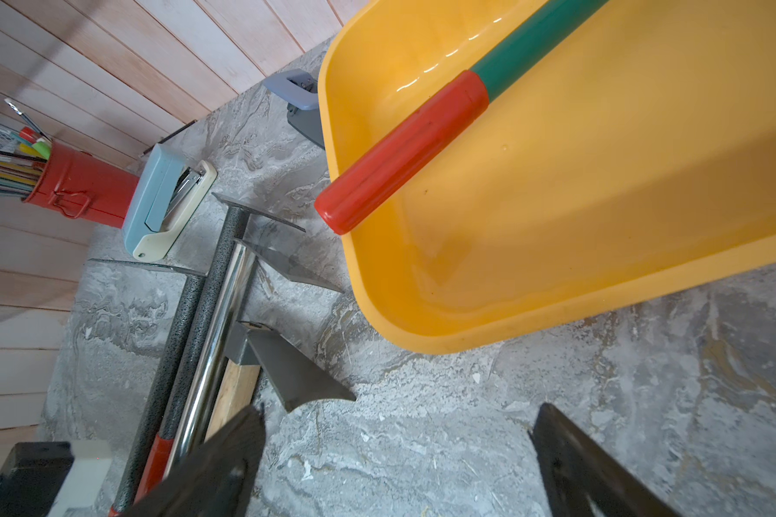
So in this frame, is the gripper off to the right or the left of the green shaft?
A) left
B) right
A
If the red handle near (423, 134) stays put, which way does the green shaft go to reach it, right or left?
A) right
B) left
B
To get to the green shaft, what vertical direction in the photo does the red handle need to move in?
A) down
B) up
B
